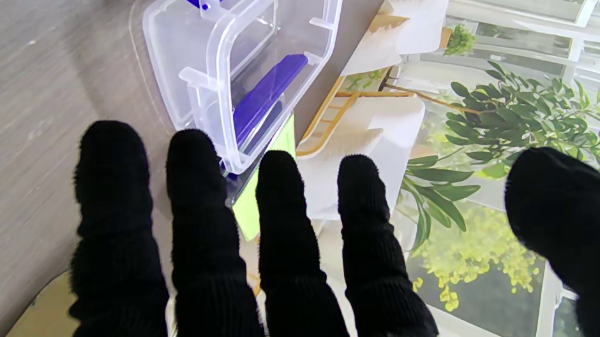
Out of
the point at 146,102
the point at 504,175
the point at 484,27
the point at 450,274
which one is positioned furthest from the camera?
the point at 484,27

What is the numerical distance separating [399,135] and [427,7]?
0.485 meters

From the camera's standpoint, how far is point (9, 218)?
0.602 feet

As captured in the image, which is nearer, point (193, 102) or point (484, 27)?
point (193, 102)

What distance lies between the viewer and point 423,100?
0.720 meters

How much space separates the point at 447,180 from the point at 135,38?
0.531 m

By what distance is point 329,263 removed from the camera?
1.794ft

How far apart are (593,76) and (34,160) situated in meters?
0.959

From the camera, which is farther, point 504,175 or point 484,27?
point 484,27

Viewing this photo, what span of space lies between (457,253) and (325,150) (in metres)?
0.275

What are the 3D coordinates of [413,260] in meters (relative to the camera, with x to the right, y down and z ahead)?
(0.164, 0.133, 0.522)

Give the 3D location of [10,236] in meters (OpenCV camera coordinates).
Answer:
(-0.162, 0.038, 0.189)

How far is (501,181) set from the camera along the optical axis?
587mm

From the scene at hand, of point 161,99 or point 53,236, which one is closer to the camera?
point 53,236

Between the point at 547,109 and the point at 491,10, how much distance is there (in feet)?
1.219

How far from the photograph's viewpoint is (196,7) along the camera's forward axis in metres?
0.198

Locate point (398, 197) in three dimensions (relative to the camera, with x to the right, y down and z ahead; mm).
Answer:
(161, 47, 583)

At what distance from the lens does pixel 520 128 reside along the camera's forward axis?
0.660 metres

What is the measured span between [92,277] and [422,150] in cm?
62.6

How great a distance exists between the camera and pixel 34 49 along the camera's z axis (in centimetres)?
15.7

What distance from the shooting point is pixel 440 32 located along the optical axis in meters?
0.863

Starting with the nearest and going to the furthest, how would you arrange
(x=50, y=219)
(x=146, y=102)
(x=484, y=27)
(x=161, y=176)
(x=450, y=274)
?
(x=50, y=219)
(x=146, y=102)
(x=161, y=176)
(x=450, y=274)
(x=484, y=27)

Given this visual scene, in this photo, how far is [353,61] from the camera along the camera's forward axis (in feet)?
2.678
